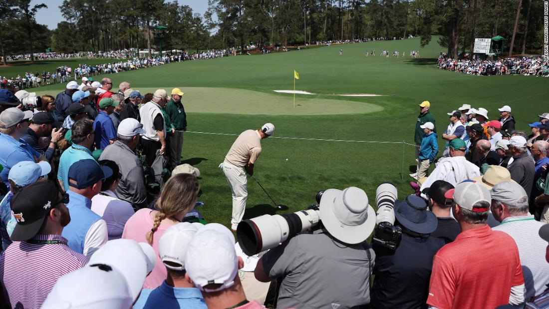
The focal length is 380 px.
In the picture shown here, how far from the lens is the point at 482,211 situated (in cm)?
344

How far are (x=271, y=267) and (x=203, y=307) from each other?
764 mm

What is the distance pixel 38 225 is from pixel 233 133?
12895 millimetres

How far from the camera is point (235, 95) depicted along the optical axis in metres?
27.6

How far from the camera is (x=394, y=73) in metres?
45.0

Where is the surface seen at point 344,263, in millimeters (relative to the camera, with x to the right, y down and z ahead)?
(578, 897, 3139)

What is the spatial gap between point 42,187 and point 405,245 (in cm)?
313

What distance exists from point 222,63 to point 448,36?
39.2m

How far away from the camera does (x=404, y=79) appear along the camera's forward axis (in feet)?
129

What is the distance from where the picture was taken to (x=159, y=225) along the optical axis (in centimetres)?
356

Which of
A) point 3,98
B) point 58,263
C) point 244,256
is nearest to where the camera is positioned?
point 58,263

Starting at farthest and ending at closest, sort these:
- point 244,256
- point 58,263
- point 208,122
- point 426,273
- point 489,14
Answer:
point 489,14 → point 208,122 → point 244,256 → point 426,273 → point 58,263

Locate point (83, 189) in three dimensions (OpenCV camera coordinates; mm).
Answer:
(-2045, 379, 4066)

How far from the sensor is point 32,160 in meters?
5.92

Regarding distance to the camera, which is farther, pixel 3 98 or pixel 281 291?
pixel 3 98

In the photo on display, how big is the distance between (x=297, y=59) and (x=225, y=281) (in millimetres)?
66006

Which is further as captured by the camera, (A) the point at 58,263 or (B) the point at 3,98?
(B) the point at 3,98

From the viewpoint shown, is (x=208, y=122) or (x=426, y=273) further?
(x=208, y=122)

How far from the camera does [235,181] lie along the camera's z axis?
23.4ft

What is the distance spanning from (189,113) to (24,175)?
16.7 meters

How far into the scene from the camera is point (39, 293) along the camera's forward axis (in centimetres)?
283

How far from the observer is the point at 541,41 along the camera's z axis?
210ft

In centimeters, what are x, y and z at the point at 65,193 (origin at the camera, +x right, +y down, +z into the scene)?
(-196, 36, 356)
